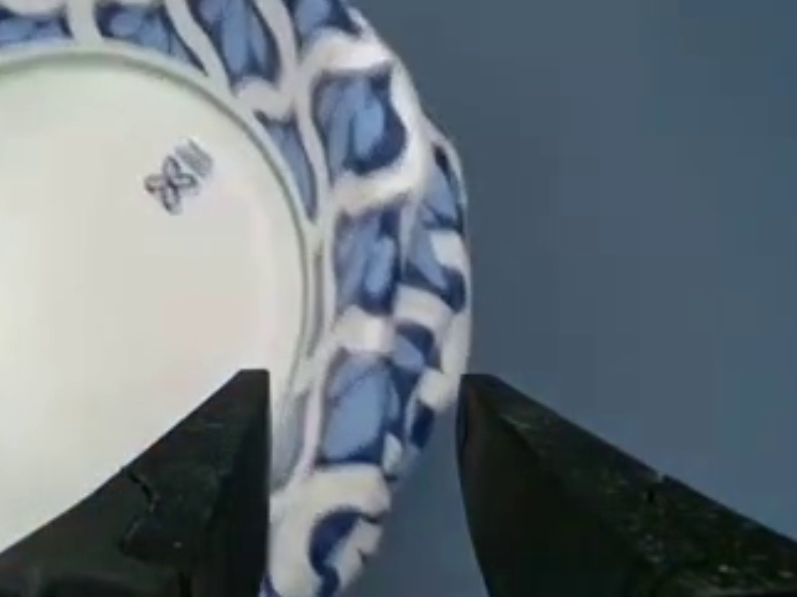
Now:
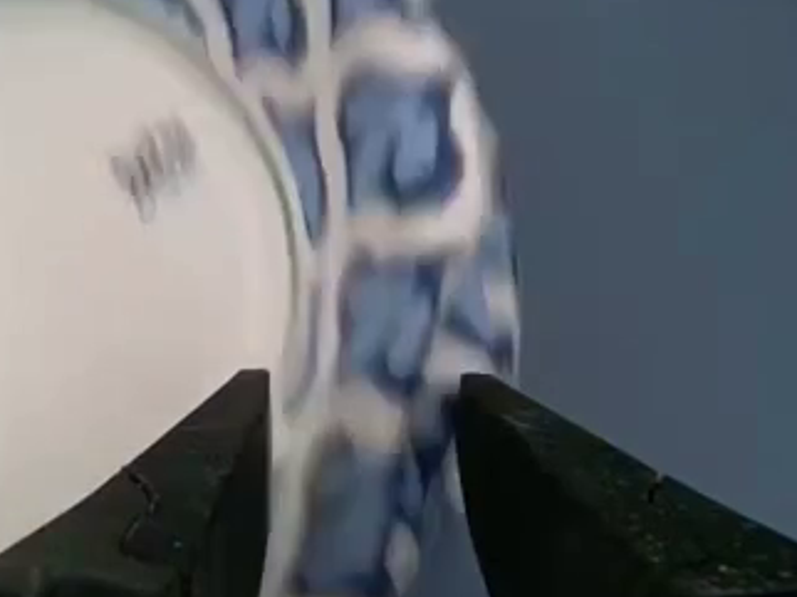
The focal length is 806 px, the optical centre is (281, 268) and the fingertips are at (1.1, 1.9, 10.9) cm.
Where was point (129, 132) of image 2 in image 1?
[155, 158]
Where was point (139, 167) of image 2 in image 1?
[167, 182]
